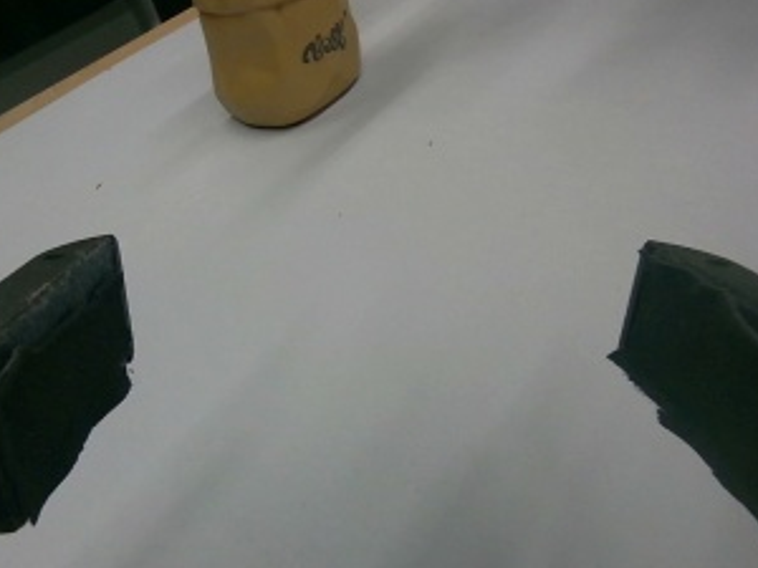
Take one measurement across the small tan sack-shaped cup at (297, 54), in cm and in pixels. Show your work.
Real size: about 8.0 cm
Edges: (210, 54), (360, 54)
Size in the image = 360 - 210 = 150 px
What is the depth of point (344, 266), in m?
0.207
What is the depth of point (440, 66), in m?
0.304
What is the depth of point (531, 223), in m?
0.202
